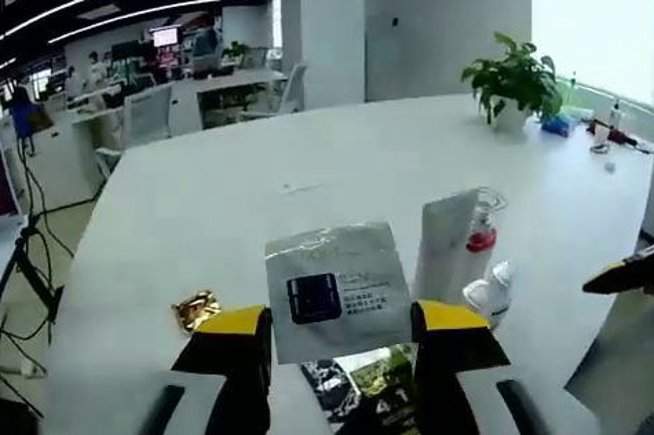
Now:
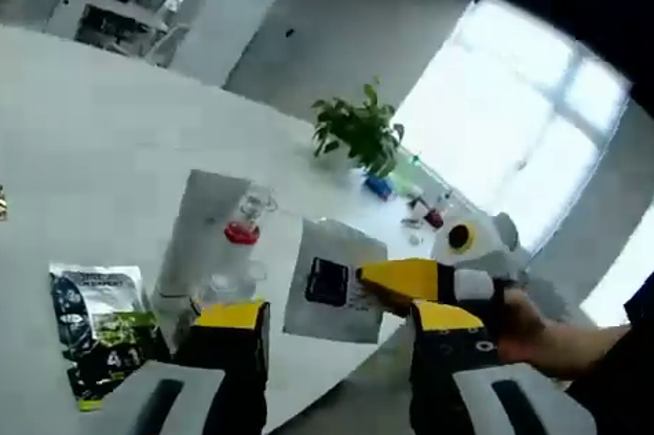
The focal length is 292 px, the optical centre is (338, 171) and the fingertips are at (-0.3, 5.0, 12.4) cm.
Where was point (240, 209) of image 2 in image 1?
[474, 220]
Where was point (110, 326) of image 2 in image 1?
[372, 377]
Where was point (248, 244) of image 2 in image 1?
[489, 247]
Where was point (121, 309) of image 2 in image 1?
[379, 356]
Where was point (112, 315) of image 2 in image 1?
[371, 366]
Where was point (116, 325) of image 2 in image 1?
[377, 374]
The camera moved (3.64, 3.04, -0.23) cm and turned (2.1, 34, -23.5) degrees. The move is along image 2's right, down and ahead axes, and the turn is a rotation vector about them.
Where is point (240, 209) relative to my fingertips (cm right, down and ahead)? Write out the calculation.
Same point in image 1: (474, 220)
Lens distortion: too large to triangulate
Depth ≈ 25.6 cm
Right of the camera ≈ -9.1 cm
Down from the camera ≈ 3.5 cm
Offset = (right, down, depth) − fingertips = (-9.1, 3.5, 25.6) − (-0.3, 5.0, 12.4) = (-8.8, -1.5, 13.2) cm
Between the fingers? no
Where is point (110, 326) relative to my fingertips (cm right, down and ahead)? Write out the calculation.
Same point in image 1: (372, 377)
Lens distortion: too large to triangulate
Depth ≈ 18.5 cm
Right of the camera ≈ -22.0 cm
Down from the camera ≈ 14.9 cm
Offset = (right, down, depth) − fingertips = (-22.0, 14.9, 18.5) − (-0.3, 5.0, 12.4) = (-21.7, 9.9, 6.1) cm
Between the fingers? no
